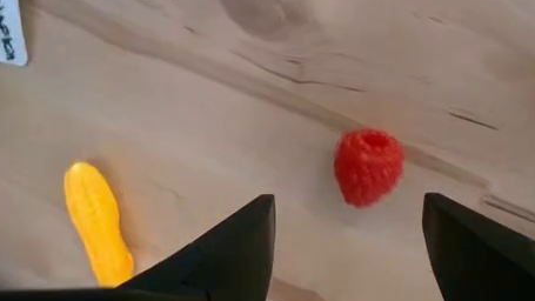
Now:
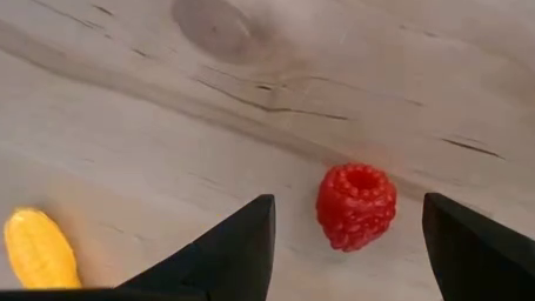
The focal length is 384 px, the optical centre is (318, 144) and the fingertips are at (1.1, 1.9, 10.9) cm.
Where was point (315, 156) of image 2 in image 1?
[334, 123]
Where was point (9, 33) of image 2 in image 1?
[83, 10]
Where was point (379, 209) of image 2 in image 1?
[388, 165]
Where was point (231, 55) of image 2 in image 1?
[267, 33]
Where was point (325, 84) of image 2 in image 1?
[346, 60]
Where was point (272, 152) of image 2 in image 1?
[296, 118]
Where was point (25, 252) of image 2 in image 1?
[79, 199]
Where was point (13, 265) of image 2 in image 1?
[69, 209]
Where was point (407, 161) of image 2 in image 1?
[413, 130]
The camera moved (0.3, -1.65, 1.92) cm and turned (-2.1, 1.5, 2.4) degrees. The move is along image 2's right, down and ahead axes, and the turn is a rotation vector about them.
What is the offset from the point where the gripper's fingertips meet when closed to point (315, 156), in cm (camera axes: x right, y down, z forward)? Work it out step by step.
Same point in image 1: (334, 123)
Lens distortion: small
Corrected for the turn = (334, 123) rotated by (2.1, -1.5, -2.4) degrees = (323, 108)
Shift in y = 108 - 156 = -48 px
Pixels from centre = 108 - 144 = -36 px
Depth = (focal length * move down - pixels from centre * move ahead) / shift = (384 * (-1.65) - (-36) * 1.92) / (-48) = (-633.6 - (-69.12)) / (-48) = -564.48 / (-48) = 11.8 cm
Right of the camera = (x - centre x) * depth / focal length = (315 - 318) * 11.8 / 384 = -0.1 cm
Down from the camera = (y - centre y) * depth / focal length = (156 - 144) * 11.8 / 384 = 0.4 cm
From the fingertips = (right, down, depth) - fingertips = (-0.1, 0.4, 11.8) - (1.1, 1.9, 10.9) = (-1.2, -1.5, 0.9) cm
Between the fingers? maybe
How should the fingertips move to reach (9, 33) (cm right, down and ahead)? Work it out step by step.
Same point in image 1: (83, 10)
Lens distortion: small
Corrected for the turn = (83, 10) rotated by (2.1, -1.5, -2.4) degrees = (60, 2)
Shift in x = 60 - 9 = 51 px
Pixels from centre = 60 - 318 = -258 px
Depth = (focal length * move right - pixels from centre * move ahead) / shift = (384 * 0.3 - (-258) * 1.92) / 51 = (115.2 - (-495.36)) / 51 = 610.56 / 51 = 12.0 cm
Right of the camera = (x - centre x) * depth / focal length = (9 - 318) * 12.0 / 384 = -9.7 cm
Down from the camera = (y - centre y) * depth / focal length = (33 - 144) * 12.0 / 384 = -3.5 cm
From the fingertips = (right, down, depth) - fingertips = (-9.7, -3.5, 12.0) - (1.1, 1.9, 10.9) = (-10.8, -5.4, 1.1) cm
Between the fingers? no
